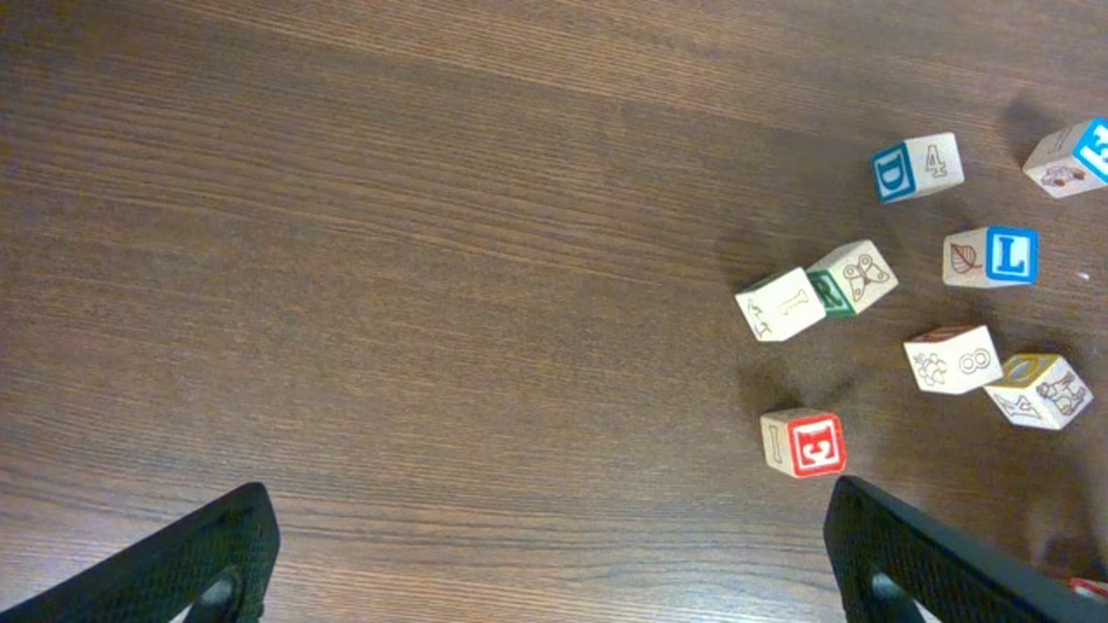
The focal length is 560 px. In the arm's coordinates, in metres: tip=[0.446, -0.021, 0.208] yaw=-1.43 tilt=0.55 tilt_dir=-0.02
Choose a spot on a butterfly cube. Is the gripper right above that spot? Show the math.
Butterfly cube: pixel (1041, 395)
Going straight down, the gripper lands at: (514, 407)
Offset right in the image ≈ 0.292 m
Offset up in the image ≈ 0.008 m
Image right, in the arm's axes = (cos(yaw), sin(yaw)) = (cos(-1.43), sin(-1.43)) = (0.140, -0.990)
Image up, in the arm's axes = (-sin(yaw), cos(yaw)) = (0.990, 0.140)
Move = offset right · image right + offset up · image up = 0.292 · (0.140, -0.990) + 0.008 · (0.990, 0.140) = (0.049, -0.288) m
Goal = tip + move = (0.446, -0.021) + (0.049, -0.288) = (0.495, -0.309) m
Distance to move = √(0.049² + (-0.288)²) = 0.292 m
Lined up (within 0.02 m)? 0.292 ≥ 0.02, so no
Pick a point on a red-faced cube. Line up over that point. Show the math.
Red-faced cube: pixel (802, 431)
Going straight down, the gripper lands at: (514, 407)
Offset right in the image ≈ 0.151 m
Offset up in the image ≈ -0.010 m
Image right, in the arm's axes = (cos(yaw), sin(yaw)) = (cos(-1.43), sin(-1.43)) = (0.140, -0.990)
Image up, in the arm's axes = (-sin(yaw), cos(yaw)) = (0.990, 0.140)
Move = offset right · image right + offset up · image up = 0.151 · (0.140, -0.990) + (-0.010) · (0.990, 0.140) = (0.011, -0.151) m
Goal = tip + move = (0.446, -0.021) + (0.011, -0.151) = (0.457, -0.172) m
Distance to move = √(0.011² + (-0.151)²) = 0.151 m
Lined up before the move (within 0.02 m)? 0.151 ≥ 0.02, so no
